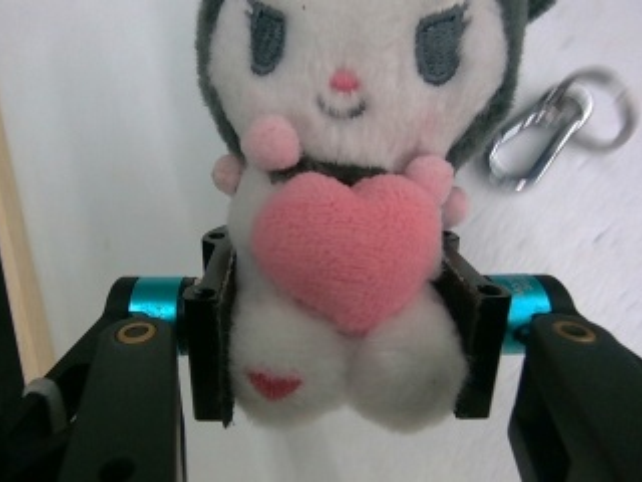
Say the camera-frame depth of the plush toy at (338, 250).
The plush toy at (338, 250) lies at roughly 0.067 m from the camera.

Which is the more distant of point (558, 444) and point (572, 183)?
For point (558, 444) versus point (572, 183), the deeper object is point (572, 183).

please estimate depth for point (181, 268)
The distance between the lens and point (181, 268) is 0.153 m.

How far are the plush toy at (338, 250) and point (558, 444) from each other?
The straight-line distance between the plush toy at (338, 250) and point (558, 444) is 0.044 m.

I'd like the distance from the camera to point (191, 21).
Seen from the camera, point (191, 21) lies at a depth of 0.178 m.

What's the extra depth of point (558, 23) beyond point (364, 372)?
Along the depth axis, point (558, 23) lies beyond point (364, 372) by 0.113 m.

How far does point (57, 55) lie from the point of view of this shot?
The estimated depth of point (57, 55) from the camera is 0.172 m.

